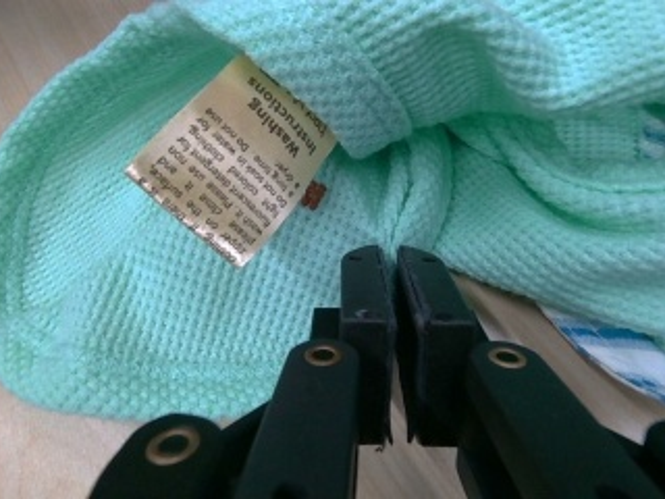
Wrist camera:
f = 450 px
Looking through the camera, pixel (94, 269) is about 10.3 cm away.
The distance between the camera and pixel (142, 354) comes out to 9.8 cm.
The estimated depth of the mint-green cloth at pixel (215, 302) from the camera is 10.1 cm.
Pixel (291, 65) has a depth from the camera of 7.9 cm.
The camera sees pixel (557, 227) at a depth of 9.3 cm.
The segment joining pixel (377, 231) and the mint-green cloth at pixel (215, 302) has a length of 4.0 cm.
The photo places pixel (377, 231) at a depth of 10.6 cm.
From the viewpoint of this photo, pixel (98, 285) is 10.0 cm away.
